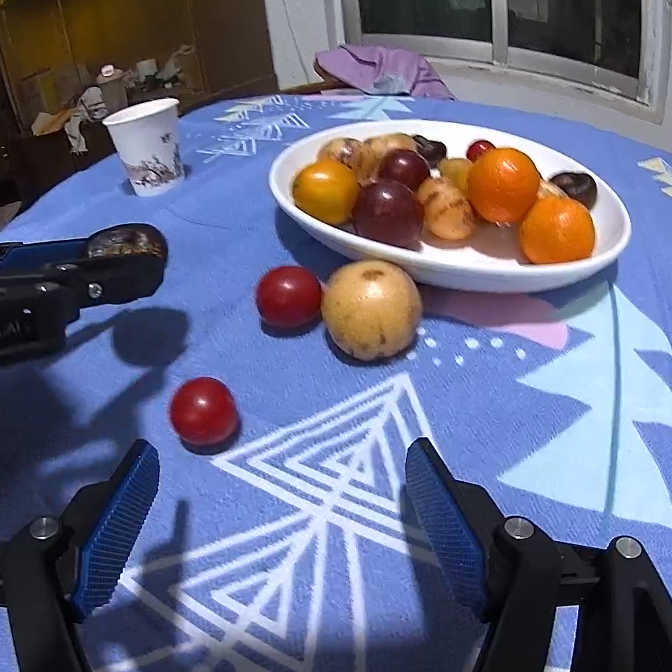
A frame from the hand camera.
Q1. Does the yellow pear surpass 20 mm in width? True or false?
A1. True

Q2. Work out how far the red tomato is from the camera's viewpoint.
A2. 194 mm

Q3. Which is the far one, the purple cloth or the yellow pear?
A3. The purple cloth

Q4. Between the yellow pear at [372, 309] and the red tomato at [288, 296], how far is it?
A4. 44 mm

